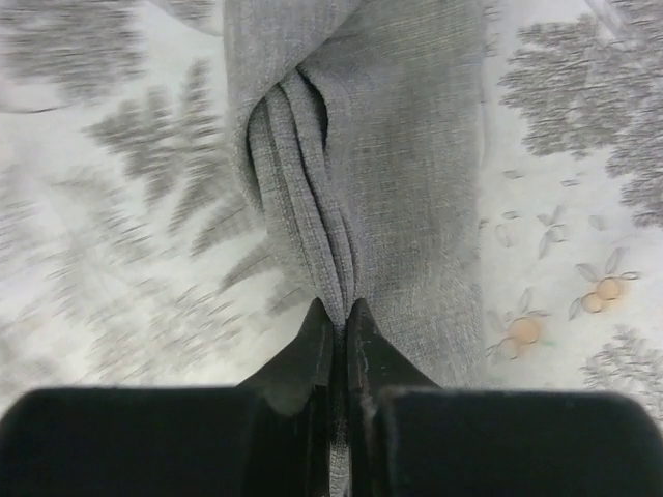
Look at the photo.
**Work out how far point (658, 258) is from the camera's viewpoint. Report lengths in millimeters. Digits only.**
168

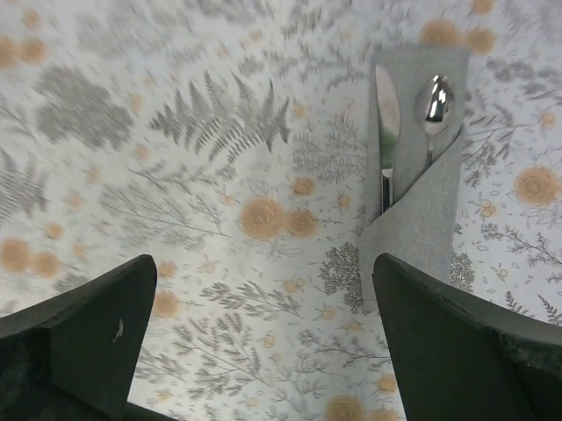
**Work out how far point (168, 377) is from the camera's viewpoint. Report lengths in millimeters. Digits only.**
404

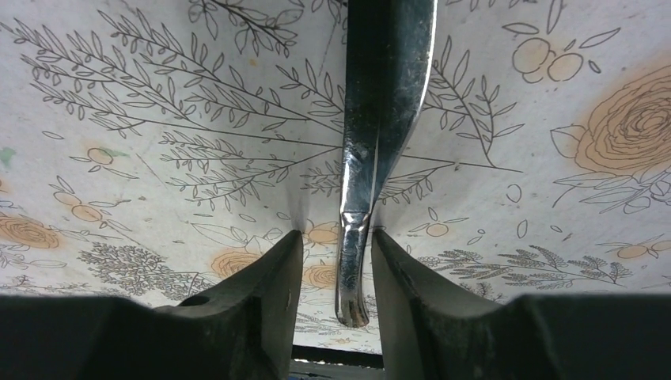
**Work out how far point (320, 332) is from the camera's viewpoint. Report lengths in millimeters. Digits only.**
242

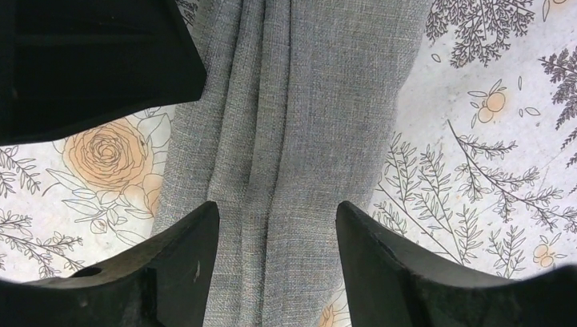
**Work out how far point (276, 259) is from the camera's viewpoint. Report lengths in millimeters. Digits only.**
161

